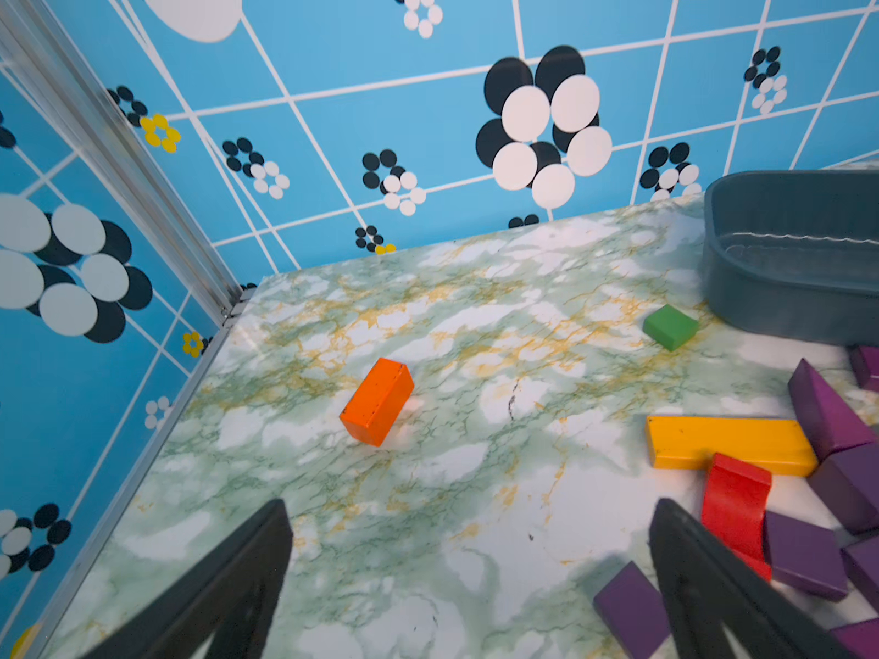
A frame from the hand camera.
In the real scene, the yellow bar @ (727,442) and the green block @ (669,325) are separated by 10 cm, point to point.
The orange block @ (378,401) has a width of 4 cm.
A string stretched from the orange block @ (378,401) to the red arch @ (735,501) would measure 24 cm.
